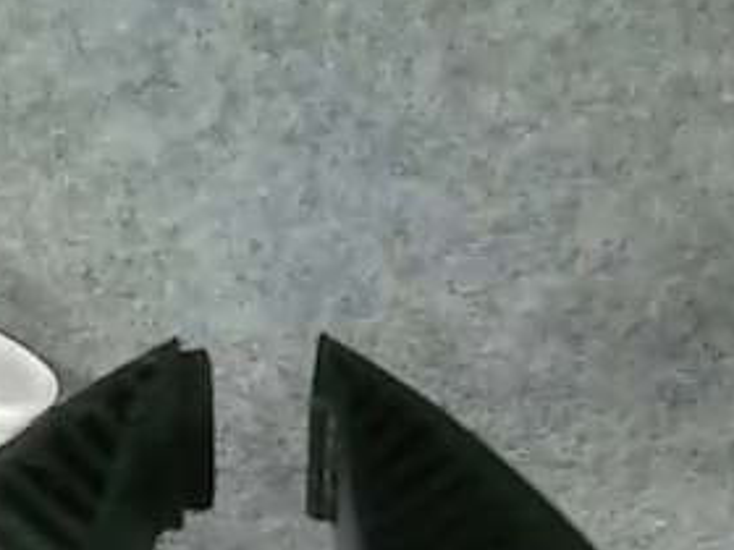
**Question:** Does the camera see the point at (153, 443) from a shorter distance than the point at (344, 82)? Return a boolean.
**Answer:** true

**Question:** Find which of the point at (394, 184) and the point at (381, 543) lies farther from the camera.
**Answer:** the point at (394, 184)

**Question:** How far apart are the point at (381, 543) and the point at (546, 100) in real space, point to point? Roughly is fine.
**Answer:** 111 millimetres

**Question:** Work out how far the point at (394, 184) is from the point at (706, 360). Roughly is fine.
**Answer:** 67 millimetres

**Question:** What's the distance from my viewpoint to the point at (706, 360)? Roughly is fine.
**Answer:** 224 millimetres

**Question:** For this image, determine the depth of the point at (245, 477). Roughly is fine.
**Answer:** 237 millimetres

**Question:** So how far away from us is the point at (546, 100) in this picture? Roughly is fine.
**Answer:** 198 millimetres

